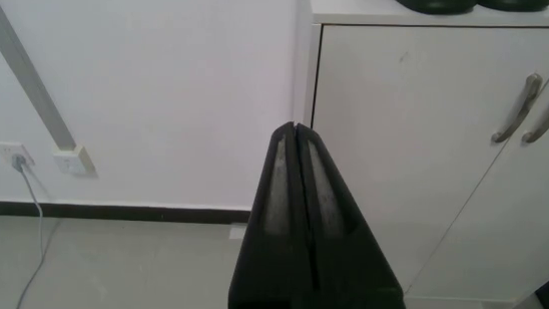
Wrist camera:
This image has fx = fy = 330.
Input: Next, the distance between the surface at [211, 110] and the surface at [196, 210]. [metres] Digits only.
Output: 0.39
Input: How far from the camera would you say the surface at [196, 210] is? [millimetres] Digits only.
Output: 1029
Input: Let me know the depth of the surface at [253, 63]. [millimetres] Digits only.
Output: 689
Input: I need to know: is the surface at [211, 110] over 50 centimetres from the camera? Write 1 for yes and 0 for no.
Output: 1
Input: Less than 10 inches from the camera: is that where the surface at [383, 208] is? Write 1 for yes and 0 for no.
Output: 0
